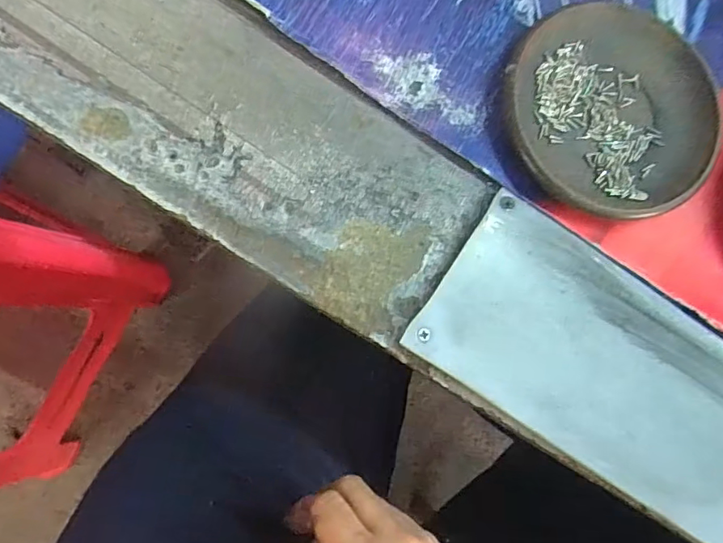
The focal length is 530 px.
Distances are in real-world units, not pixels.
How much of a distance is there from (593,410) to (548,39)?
0.190 meters

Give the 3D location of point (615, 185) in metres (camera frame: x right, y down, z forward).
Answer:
(0.129, -0.044, 0.271)

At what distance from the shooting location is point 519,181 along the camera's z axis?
0.267 metres

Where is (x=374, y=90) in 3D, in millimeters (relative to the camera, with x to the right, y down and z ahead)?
(7, -92, 268)

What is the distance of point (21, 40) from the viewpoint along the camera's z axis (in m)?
0.247

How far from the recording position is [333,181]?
0.261 meters

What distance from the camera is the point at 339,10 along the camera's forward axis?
272mm

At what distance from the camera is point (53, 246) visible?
21.68 inches

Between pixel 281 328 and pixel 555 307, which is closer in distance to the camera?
pixel 555 307

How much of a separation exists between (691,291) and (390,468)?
261 millimetres

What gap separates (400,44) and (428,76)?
2.2 centimetres

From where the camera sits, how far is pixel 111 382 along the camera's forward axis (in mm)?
838

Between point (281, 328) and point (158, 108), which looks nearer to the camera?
point (158, 108)

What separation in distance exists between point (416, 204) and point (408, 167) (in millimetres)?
19

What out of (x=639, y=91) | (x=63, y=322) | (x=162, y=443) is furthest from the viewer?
(x=63, y=322)

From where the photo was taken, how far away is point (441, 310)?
0.822 ft

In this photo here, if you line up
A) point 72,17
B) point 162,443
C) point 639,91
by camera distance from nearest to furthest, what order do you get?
point 72,17 < point 639,91 < point 162,443

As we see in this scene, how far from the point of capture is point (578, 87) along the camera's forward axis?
280 millimetres

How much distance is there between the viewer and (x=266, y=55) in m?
0.265

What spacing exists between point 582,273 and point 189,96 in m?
0.214

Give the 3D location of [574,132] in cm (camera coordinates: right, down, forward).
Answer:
(11.2, -7.3, 27.8)

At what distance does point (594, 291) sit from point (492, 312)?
5.5cm

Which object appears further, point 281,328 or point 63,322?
point 63,322
